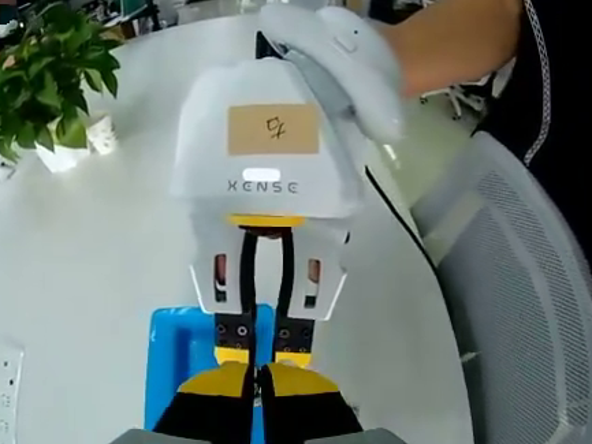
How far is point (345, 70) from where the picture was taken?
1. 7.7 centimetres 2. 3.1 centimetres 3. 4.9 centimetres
1.
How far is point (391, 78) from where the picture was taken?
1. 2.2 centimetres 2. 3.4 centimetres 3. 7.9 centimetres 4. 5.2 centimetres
3.
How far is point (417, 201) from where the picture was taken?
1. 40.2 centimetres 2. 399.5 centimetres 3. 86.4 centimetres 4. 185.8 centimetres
1.
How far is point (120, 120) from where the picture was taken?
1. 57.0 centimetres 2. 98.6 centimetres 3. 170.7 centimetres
1.
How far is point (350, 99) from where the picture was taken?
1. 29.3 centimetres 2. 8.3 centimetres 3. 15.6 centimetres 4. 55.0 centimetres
2.
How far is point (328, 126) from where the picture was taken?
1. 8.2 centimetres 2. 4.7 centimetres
1.
